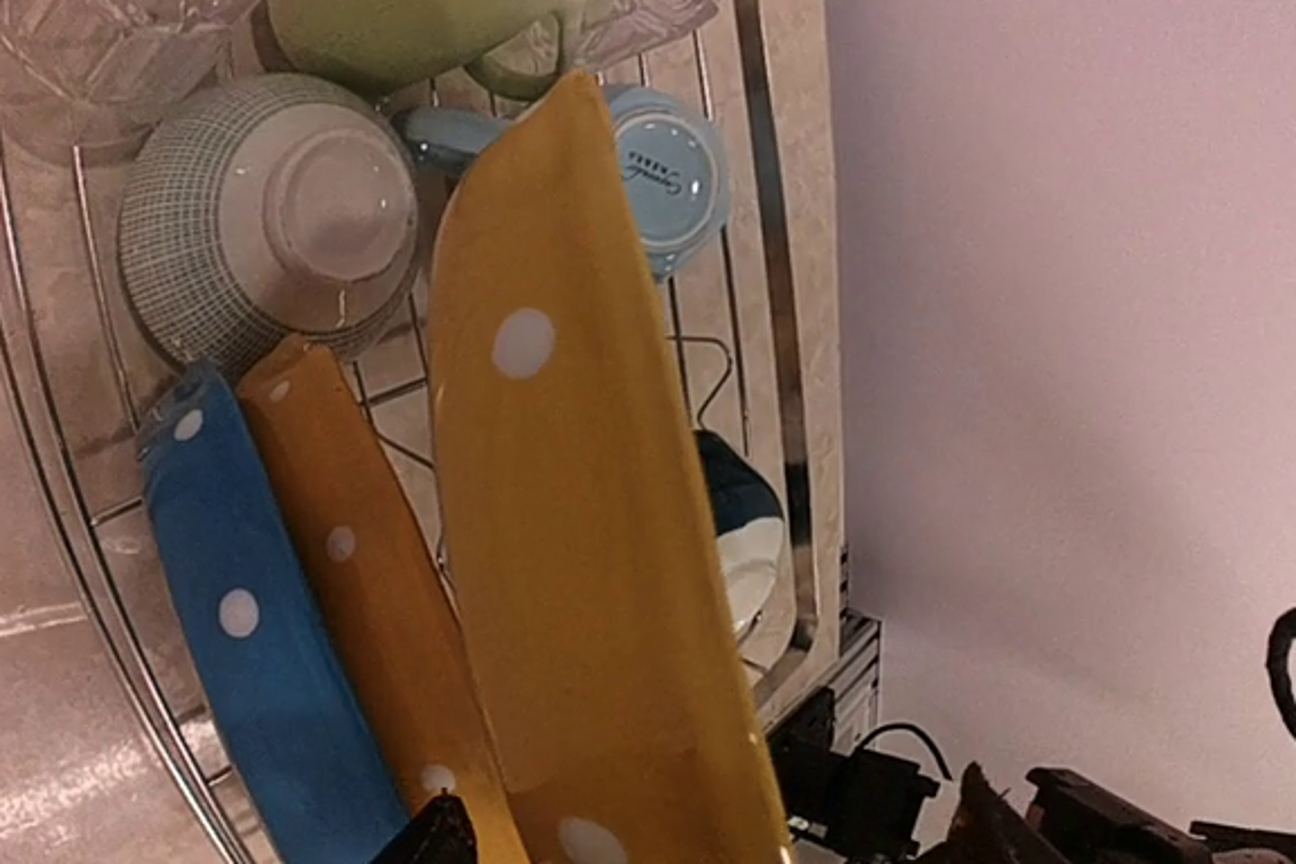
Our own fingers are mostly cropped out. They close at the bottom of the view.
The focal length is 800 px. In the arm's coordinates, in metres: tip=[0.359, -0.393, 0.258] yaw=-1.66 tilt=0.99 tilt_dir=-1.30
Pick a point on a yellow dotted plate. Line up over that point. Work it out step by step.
Yellow dotted plate: pixel (633, 757)
Going straight down, the gripper lands at: (411, 693)
Error right in the picture ≈ -0.011 m, ignoring height (the point only appears right of the landing spot because of the viewpoint)
Error up in the picture ≈ 0.017 m, ignoring height (the point only appears below the landing spot because of the viewpoint)
Picture right, in the arm's axes = (cos(yaw), sin(yaw)) = (cos(-1.66), sin(-1.66)) = (-0.089, -0.996)
Picture up, in the arm's axes = (-sin(yaw), cos(yaw)) = (0.996, -0.089)
Move = error right · picture right + error up · picture up = -0.011 · (-0.089, -0.996) + 0.017 · (0.996, -0.089) = (0.018, 0.009) m
Target = tip + move = (0.359, -0.393) + (0.018, 0.009) = (0.377, -0.384) m
Distance to move = √(0.018² + 0.009²) = 0.02012 m
Lined up to begin with (within 0.02 m)? 0.02012 ≥ 0.02, so no
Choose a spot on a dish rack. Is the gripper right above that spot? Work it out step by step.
Dish rack: pixel (82, 370)
Going straight down, the gripper lands at: (411, 693)
Error right in the picture ≈ -0.016 m
Error up in the picture ≈ 0.060 m
Picture right, in the arm's axes = (cos(yaw), sin(yaw)) = (cos(-1.66), sin(-1.66)) = (-0.089, -0.996)
Picture up, in the arm's axes = (-sin(yaw), cos(yaw)) = (0.996, -0.089)
Move = error right · picture right + error up · picture up = -0.016 · (-0.089, -0.996) + 0.060 · (0.996, -0.089) = (0.061, 0.011) m
Target = tip + move = (0.359, -0.393) + (0.061, 0.011) = (0.420, -0.382) m
Distance to move = √(0.061² + 0.011²) = 0.062 m
Lined up (within 0.02 m)? 0.062 ≥ 0.02, so no
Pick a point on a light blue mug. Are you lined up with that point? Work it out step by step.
Light blue mug: pixel (671, 154)
Going straight down, the gripper lands at: (411, 693)
Error right in the picture ≈ 0.135 m
Error up in the picture ≈ 0.117 m
Picture right, in the arm's axes = (cos(yaw), sin(yaw)) = (cos(-1.66), sin(-1.66)) = (-0.089, -0.996)
Picture up, in the arm's axes = (-sin(yaw), cos(yaw)) = (0.996, -0.089)
Move = error right · picture right + error up · picture up = 0.135 · (-0.089, -0.996) + 0.117 · (0.996, -0.089) = (0.105, -0.145) m
Target = tip + move = (0.359, -0.393) + (0.105, -0.145) = (0.464, -0.538) m
Distance to move = √(0.105² + (-0.145)²) = 0.179 m
Lined up (within 0.02 m)? 0.179 ≥ 0.02, so no
